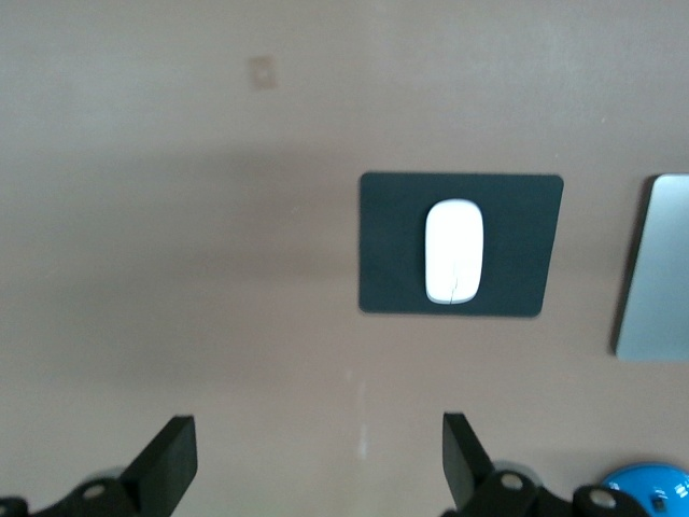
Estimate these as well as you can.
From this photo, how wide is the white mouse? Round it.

6 cm

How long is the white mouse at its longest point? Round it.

12 cm

